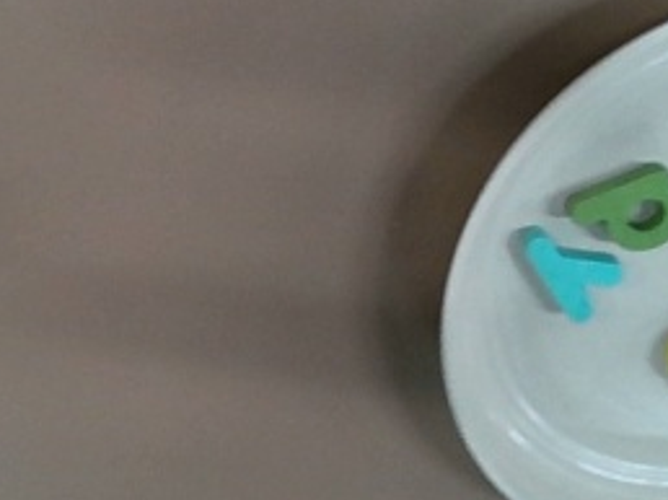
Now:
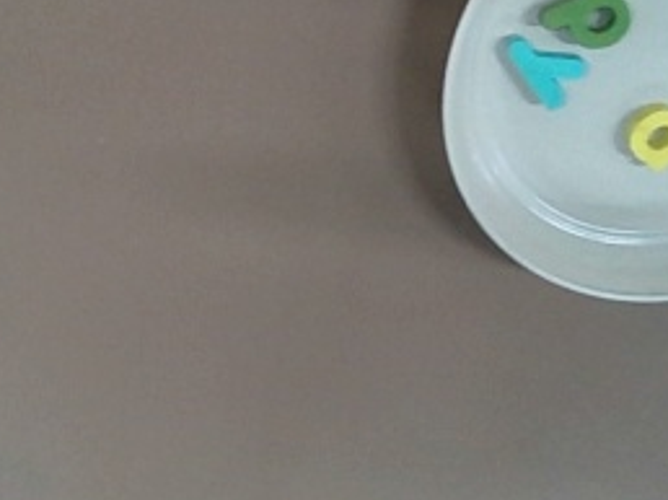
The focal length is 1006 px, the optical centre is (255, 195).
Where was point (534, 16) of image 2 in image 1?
[560, 205]
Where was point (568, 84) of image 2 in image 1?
[598, 291]
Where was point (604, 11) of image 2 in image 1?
[650, 204]
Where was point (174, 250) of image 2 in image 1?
[82, 474]
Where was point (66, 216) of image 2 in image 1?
out of view
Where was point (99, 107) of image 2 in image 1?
out of view
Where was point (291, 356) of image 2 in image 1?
out of view
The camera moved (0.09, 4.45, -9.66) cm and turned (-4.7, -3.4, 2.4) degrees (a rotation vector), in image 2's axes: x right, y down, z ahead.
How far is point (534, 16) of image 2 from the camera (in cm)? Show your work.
Same point in image 1: (560, 205)
Lens distortion: small
With the camera's turn undone = (560, 205) rotated by (4.7, 3.4, -2.4) degrees = (626, 107)
Parallax in x = 626 - 534 = 92 px
Pixels from centre = 626 - 255 = 371 px
Depth = (focal length * move right - pixels from centre * move ahead) / parallax = (1006 * 0.09 - 371 * (-9.66)) / 92 = (90.54 - (-3583.86)) / 92 = 3674.4 / 92 = 39.9 cm
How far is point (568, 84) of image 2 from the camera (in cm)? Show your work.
Same point in image 1: (598, 291)
Lens distortion: small
With the camera's turn undone = (598, 291) rotated by (4.7, 3.4, -2.4) degrees = (667, 193)
Parallax in y = 193 - 84 = 109 px
Pixels from centre = 193 - 195 = -2 px
Depth = (focal length * move down - pixels from centre * move ahead) / parallax = (1006 * 4.45 - (-2) * (-9.66)) / 109 = (4476.7 - 19.32) / 109 = 4457.38 / 109 = 40.9 cm
